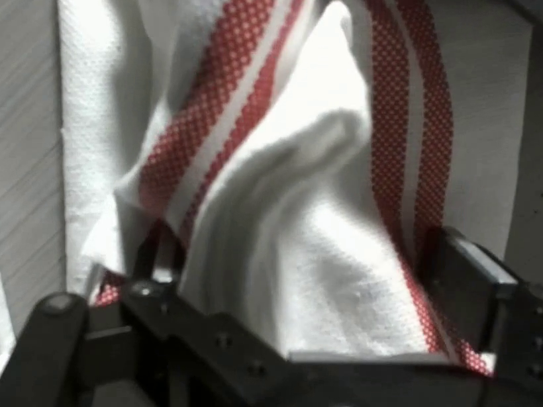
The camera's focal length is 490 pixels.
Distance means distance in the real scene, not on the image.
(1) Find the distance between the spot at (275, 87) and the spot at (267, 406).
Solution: 7.9 centimeters.
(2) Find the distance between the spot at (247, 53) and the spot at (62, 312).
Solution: 7.4 centimeters.
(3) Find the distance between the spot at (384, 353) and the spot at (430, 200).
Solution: 5.1 centimeters.
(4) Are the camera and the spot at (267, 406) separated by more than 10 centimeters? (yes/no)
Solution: No.
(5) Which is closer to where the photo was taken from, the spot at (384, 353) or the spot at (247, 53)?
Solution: The spot at (247, 53).
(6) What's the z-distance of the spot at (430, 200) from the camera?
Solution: 16.6 centimeters.
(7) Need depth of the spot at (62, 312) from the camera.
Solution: 10.0 centimeters.
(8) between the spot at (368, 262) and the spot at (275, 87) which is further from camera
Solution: The spot at (368, 262).
